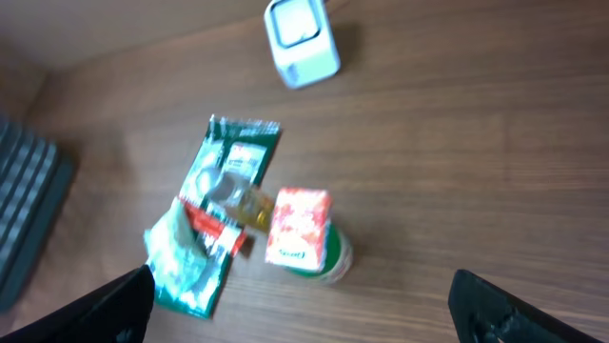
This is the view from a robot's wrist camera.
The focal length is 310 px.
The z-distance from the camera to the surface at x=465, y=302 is 0.086 meters.
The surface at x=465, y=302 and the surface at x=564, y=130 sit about 0.365 meters from each other.
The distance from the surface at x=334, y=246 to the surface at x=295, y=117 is 0.243 meters.
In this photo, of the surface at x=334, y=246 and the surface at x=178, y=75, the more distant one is the surface at x=178, y=75.
